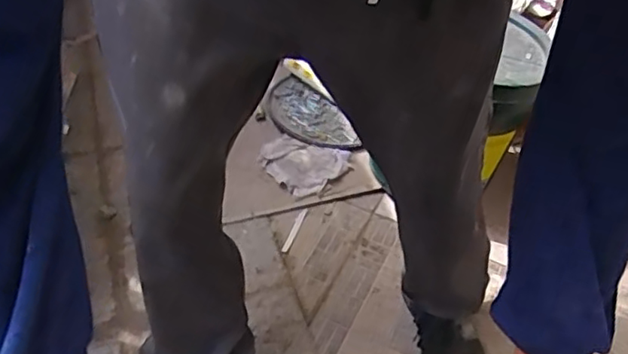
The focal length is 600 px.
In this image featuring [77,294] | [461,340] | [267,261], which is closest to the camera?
[77,294]

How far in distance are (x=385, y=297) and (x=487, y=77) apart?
541 mm

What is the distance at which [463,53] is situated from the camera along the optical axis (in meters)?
0.62

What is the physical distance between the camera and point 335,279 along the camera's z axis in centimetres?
110.4

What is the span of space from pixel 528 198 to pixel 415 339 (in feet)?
1.99

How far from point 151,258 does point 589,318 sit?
0.43 meters

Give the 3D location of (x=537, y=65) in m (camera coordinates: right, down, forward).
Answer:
(0.392, -0.196, 1.053)

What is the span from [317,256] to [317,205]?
0.388 feet

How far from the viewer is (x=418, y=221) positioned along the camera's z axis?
2.413 feet

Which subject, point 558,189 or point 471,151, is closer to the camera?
point 558,189

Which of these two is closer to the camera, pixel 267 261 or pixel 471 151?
pixel 471 151

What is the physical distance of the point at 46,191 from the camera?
12.43 inches

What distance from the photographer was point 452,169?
65.4 cm

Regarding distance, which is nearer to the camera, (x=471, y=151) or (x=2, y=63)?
(x=2, y=63)

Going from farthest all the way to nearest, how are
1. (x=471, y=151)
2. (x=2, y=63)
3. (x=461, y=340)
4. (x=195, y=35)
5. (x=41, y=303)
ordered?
(x=461, y=340), (x=471, y=151), (x=195, y=35), (x=41, y=303), (x=2, y=63)

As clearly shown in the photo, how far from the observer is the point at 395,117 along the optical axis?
2.154 feet

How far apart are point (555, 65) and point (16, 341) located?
35.1 cm

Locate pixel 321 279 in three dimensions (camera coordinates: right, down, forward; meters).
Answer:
(0.015, 0.188, 1.104)

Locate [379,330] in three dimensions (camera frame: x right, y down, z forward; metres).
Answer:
(0.114, 0.265, 1.037)

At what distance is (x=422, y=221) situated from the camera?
2.370ft

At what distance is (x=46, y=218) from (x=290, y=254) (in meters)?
0.83

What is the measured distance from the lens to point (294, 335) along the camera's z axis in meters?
1.02

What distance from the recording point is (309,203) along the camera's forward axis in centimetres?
121.5
